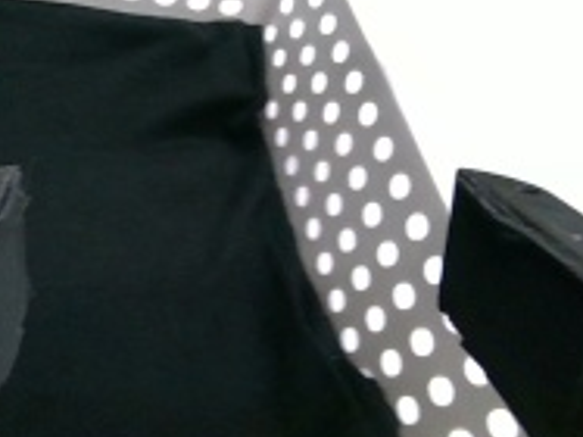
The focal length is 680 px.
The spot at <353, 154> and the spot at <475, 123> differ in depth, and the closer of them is the spot at <353, 154>.
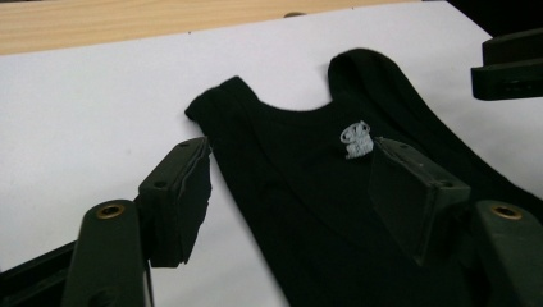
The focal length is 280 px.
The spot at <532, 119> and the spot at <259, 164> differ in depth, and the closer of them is the spot at <259, 164>.
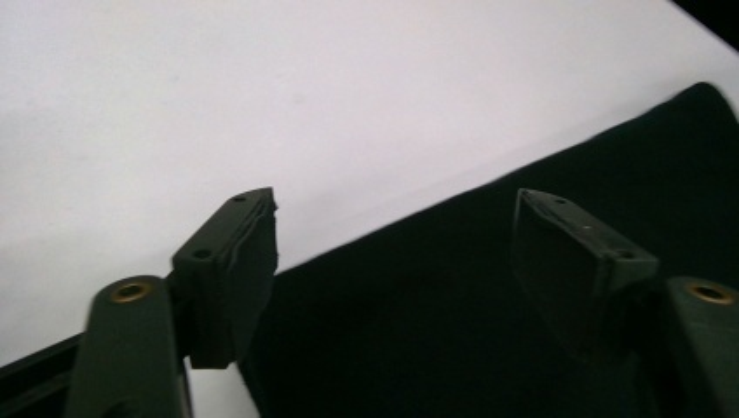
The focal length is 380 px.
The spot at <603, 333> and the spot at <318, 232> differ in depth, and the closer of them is the spot at <603, 333>.
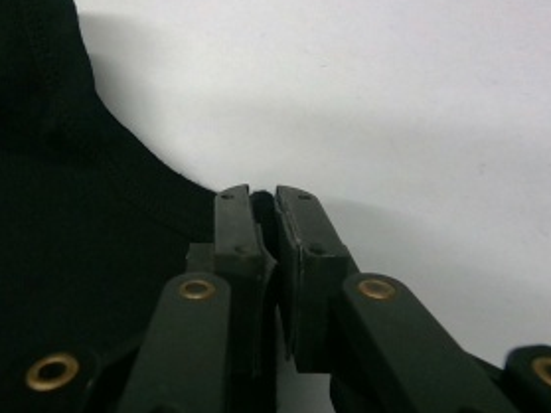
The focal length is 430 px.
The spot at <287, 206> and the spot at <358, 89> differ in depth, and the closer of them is the spot at <287, 206>.
